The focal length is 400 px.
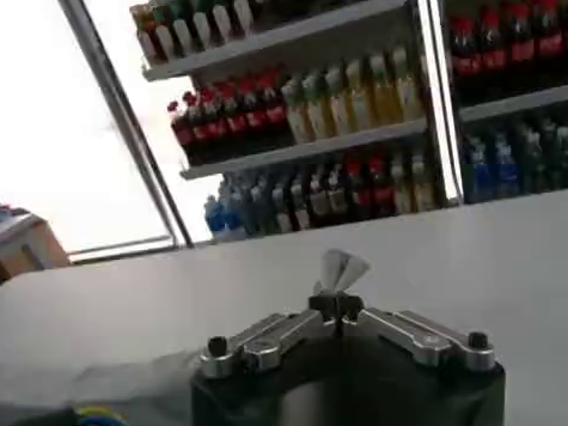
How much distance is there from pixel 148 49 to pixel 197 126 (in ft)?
0.959

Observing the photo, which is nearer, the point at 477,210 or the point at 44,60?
the point at 477,210

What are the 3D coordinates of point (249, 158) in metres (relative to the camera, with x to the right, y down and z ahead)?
(-0.114, -0.184, 1.373)

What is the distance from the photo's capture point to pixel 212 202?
1.584 m

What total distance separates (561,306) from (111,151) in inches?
94.99

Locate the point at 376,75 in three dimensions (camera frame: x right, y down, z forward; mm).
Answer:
(280, -414, 1183)

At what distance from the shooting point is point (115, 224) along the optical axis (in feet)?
8.603

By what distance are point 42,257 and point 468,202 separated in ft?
4.497

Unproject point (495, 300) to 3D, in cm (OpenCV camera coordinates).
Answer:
(19.6, 8.2, 34.7)

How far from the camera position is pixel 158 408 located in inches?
14.18

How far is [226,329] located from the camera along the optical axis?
44.4 cm

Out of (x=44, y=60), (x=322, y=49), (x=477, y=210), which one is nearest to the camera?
(x=477, y=210)

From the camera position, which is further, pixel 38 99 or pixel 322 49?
pixel 38 99

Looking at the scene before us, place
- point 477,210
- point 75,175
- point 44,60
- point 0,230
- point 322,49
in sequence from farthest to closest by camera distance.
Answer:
point 75,175, point 44,60, point 322,49, point 0,230, point 477,210

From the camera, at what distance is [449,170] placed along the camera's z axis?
3.657 feet

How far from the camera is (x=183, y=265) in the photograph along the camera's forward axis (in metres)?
0.627

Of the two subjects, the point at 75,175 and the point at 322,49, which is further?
the point at 75,175

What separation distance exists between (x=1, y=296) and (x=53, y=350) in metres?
0.318

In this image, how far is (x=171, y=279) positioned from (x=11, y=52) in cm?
225.8

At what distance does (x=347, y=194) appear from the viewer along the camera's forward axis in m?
1.367

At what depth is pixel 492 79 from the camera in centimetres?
109.6

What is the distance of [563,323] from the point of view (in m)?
0.300

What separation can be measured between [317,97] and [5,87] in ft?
6.512
